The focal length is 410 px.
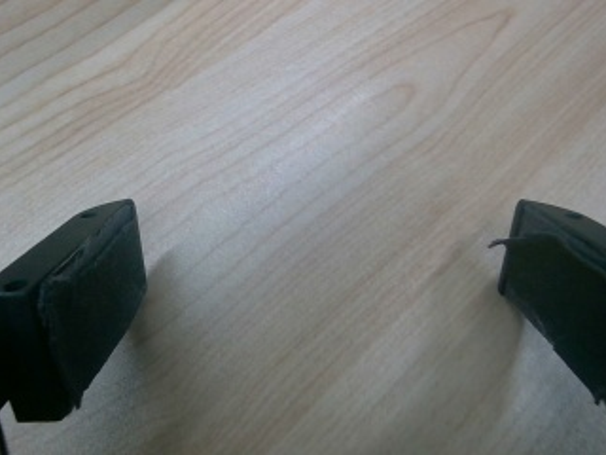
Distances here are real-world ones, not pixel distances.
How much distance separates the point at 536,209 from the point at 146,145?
98 millimetres

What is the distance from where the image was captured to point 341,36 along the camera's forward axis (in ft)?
0.44

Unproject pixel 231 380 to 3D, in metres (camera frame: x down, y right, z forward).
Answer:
(0.034, -0.016, 0.091)

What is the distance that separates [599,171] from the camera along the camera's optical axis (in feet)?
0.38

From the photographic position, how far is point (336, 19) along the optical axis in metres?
0.14

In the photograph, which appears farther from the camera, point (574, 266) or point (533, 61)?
point (533, 61)

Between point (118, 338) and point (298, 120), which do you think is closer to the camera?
point (118, 338)

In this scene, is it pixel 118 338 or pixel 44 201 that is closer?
pixel 118 338

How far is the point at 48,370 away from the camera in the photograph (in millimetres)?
59

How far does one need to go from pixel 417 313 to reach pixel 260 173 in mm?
54

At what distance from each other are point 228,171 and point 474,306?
0.07m

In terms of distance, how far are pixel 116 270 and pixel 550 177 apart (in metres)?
0.11

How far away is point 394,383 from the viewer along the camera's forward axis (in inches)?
3.62

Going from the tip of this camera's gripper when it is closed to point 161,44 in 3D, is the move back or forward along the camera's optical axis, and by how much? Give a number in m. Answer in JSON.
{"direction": "forward", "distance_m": 0.018}

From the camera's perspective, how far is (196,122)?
0.12 metres

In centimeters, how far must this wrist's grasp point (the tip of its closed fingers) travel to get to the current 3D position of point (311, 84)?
4.7

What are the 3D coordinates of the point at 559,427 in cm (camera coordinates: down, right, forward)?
(4.3, 5.5, 8.9)

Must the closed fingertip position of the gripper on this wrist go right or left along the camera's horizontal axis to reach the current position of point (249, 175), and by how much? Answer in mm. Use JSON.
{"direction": "left", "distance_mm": 22}

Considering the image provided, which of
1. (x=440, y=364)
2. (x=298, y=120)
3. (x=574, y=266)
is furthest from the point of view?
(x=298, y=120)

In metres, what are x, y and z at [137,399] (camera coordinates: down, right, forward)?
(0.038, -0.037, 0.089)

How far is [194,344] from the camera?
0.09 metres

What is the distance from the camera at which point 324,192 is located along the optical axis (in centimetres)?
11.0

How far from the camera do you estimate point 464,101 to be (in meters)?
0.12

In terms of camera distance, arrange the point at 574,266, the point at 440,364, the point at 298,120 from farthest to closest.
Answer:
1. the point at 298,120
2. the point at 440,364
3. the point at 574,266

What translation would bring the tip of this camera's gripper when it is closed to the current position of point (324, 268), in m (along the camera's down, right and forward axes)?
(0.008, -0.001, -0.010)

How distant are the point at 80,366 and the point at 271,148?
7.2 cm

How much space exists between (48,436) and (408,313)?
3.29 inches
